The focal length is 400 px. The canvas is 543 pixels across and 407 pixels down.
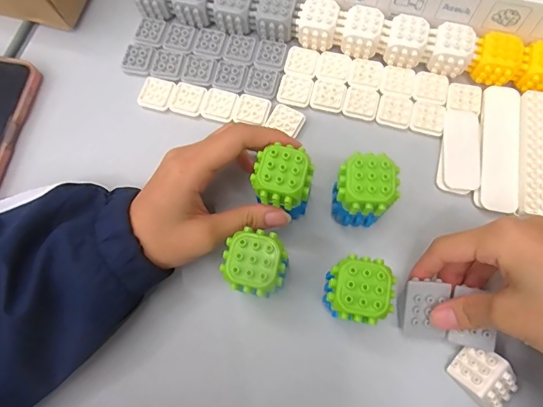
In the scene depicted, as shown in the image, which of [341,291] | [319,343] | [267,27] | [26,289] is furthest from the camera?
[267,27]

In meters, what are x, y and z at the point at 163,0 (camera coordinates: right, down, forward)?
(-0.093, -0.176, 0.342)

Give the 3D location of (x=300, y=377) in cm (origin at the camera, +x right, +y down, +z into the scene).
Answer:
(2.1, 12.2, 29.0)

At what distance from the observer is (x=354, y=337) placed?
28.9 centimetres

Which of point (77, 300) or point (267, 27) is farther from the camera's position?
point (267, 27)

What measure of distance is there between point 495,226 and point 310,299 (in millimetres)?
136

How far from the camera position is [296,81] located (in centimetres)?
33.8

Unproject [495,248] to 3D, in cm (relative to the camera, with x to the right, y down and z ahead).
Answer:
(12.6, 2.5, 22.2)

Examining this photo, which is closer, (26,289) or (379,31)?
(26,289)

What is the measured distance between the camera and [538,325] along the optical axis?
0.655 feet

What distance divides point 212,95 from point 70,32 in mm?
152

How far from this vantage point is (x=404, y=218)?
314 mm

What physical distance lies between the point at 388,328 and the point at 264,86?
21.5 cm

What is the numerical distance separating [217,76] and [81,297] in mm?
203

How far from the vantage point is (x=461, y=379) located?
0.268 metres

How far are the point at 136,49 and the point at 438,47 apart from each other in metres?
0.256

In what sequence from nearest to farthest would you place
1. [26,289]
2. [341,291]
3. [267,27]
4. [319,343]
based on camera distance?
[341,291], [26,289], [319,343], [267,27]

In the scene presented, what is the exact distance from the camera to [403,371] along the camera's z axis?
282 millimetres

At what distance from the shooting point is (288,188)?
24.5cm

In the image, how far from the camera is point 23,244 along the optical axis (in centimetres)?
26.7

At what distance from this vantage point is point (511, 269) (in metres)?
0.213

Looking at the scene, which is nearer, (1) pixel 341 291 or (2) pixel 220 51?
(1) pixel 341 291

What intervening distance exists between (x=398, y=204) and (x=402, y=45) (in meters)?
0.129
